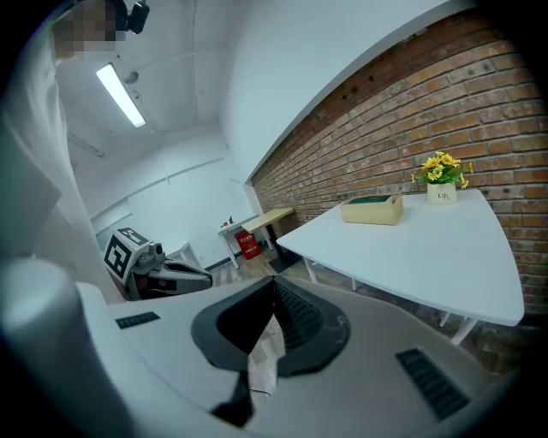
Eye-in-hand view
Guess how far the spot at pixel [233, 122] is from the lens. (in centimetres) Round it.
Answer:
around 181 centimetres
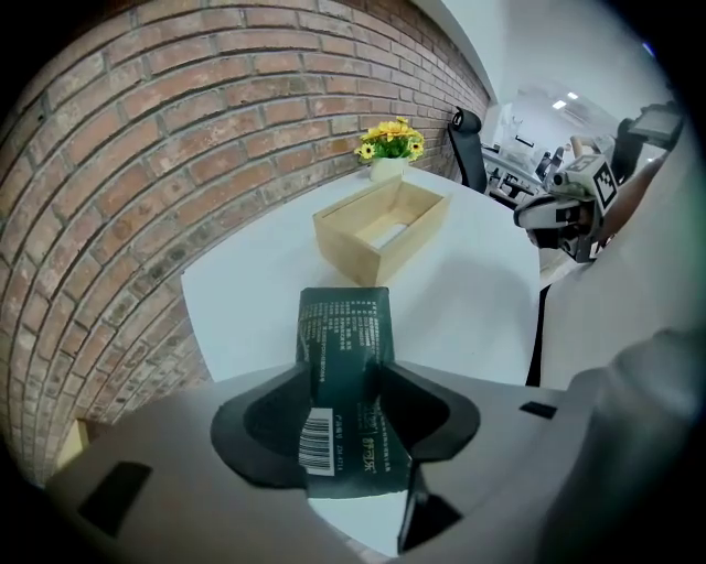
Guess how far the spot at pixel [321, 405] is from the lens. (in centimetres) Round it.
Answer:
around 9 centimetres
